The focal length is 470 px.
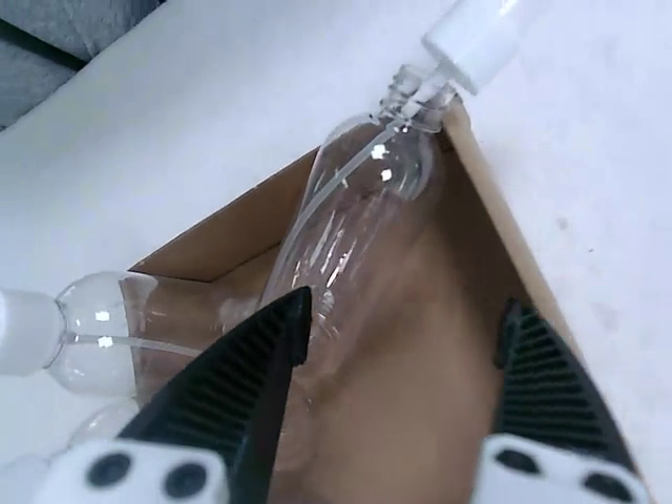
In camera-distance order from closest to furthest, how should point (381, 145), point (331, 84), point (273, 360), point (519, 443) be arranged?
point (519, 443), point (273, 360), point (381, 145), point (331, 84)

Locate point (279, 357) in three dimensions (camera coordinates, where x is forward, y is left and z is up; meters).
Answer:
(0.113, 0.015, -0.025)

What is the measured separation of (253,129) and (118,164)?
109mm

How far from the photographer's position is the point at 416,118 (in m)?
0.15

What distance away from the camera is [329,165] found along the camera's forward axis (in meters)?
0.16

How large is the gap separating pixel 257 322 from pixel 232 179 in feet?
0.53

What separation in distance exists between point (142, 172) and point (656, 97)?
0.27 meters

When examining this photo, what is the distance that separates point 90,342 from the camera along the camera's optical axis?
0.15 m

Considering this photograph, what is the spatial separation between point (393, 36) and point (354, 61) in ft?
0.07

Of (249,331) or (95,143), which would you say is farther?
(95,143)

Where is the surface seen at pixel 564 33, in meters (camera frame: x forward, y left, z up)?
(0.192, -0.089, 0.088)

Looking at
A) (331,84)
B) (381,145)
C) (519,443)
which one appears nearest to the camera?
(519,443)

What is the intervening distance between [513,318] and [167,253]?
144 millimetres

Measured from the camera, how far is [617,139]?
6.90 inches

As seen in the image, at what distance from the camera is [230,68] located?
0.28m

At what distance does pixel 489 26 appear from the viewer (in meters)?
0.14

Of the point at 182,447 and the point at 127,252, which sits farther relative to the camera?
the point at 127,252

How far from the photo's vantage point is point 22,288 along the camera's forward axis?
33.0 cm

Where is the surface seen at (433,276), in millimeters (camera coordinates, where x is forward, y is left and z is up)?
(197, -37, -10)

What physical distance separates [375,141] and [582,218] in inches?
3.30

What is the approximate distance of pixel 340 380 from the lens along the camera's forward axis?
0.682 feet

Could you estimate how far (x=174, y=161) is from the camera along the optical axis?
0.29 metres

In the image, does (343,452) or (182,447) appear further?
(343,452)
